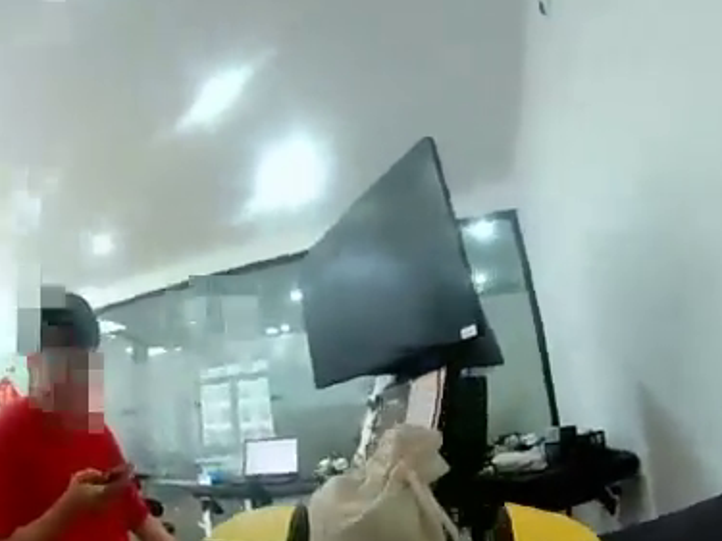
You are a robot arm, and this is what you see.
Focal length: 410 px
How far is it from point 272,79 over to point 197,226 in metres?
Answer: 1.28 m
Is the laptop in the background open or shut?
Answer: The laptop is open, with its bright screen showing.
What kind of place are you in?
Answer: An indoor office
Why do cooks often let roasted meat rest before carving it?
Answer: Resting helps the meat keep its juices when it is cut.
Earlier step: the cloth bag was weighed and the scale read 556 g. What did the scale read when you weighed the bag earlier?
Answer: 556 g
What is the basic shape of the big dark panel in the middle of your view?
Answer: Flat and four-sided
